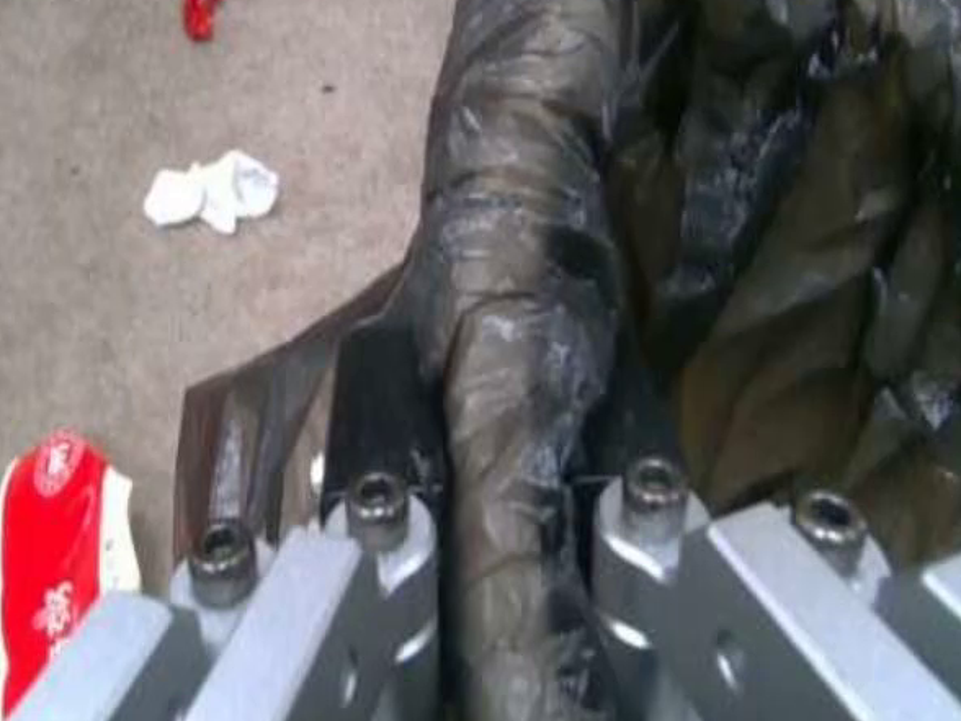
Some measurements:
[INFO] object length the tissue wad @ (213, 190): 0.12 m
